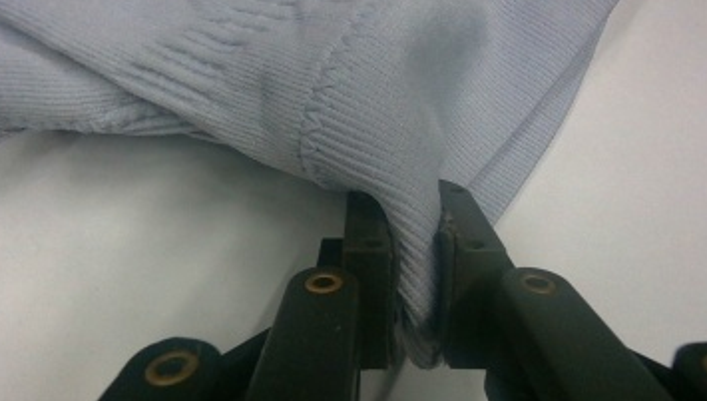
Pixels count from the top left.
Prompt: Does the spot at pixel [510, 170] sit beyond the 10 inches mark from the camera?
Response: no

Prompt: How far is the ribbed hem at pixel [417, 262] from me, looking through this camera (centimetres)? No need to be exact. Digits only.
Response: 8

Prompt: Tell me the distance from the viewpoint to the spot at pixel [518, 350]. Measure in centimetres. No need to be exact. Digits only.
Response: 6

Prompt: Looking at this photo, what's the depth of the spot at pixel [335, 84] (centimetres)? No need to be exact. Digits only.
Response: 9

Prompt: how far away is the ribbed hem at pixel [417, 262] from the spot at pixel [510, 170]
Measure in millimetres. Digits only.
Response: 40

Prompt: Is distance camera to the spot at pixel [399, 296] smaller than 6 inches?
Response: yes

